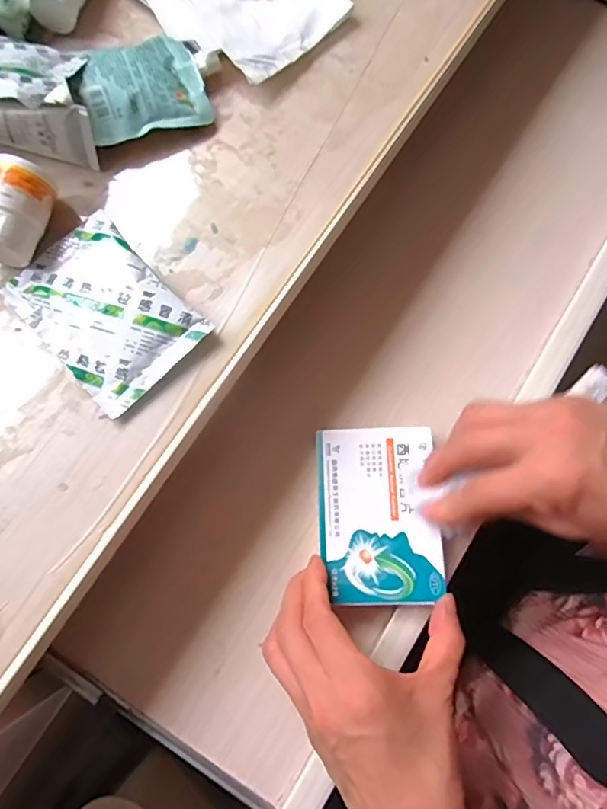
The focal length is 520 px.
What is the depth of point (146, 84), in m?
0.283
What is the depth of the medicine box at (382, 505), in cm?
32.0
